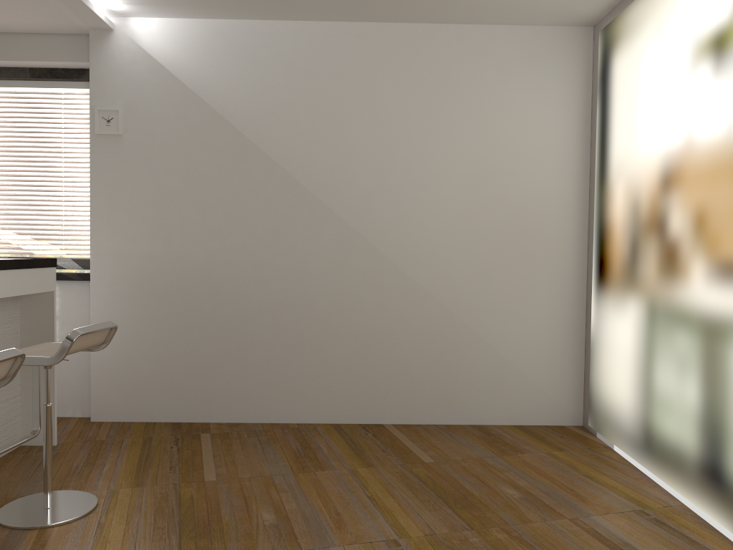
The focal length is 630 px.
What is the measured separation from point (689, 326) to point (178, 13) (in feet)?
11.8

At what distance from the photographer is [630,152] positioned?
368 cm

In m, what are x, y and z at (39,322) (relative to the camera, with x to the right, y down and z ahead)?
(-1.97, 0.29, 3.81)

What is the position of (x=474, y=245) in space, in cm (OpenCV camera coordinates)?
(75, -20, 438)

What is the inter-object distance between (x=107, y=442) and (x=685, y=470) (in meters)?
3.24

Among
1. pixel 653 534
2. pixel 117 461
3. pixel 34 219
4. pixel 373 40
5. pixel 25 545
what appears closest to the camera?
pixel 25 545

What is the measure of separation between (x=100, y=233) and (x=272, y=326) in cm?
133

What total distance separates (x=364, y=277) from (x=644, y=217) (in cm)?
181

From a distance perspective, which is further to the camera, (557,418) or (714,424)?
(557,418)

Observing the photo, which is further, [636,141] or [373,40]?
[373,40]

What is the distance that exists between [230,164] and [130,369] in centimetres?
157

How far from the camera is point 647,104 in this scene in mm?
3474

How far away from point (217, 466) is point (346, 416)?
113 centimetres

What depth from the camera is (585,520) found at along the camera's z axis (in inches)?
113

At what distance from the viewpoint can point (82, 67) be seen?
452 cm

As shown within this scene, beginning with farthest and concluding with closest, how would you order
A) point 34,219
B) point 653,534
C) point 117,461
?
1. point 34,219
2. point 117,461
3. point 653,534

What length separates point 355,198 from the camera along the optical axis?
4350mm

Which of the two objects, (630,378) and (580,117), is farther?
(580,117)

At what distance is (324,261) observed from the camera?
14.3ft

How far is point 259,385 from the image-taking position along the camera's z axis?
4.39 metres

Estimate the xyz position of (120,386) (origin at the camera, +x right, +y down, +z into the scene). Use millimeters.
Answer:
(-1693, 766, 4371)

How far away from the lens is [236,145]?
4323 millimetres

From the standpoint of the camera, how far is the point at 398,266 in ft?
14.4
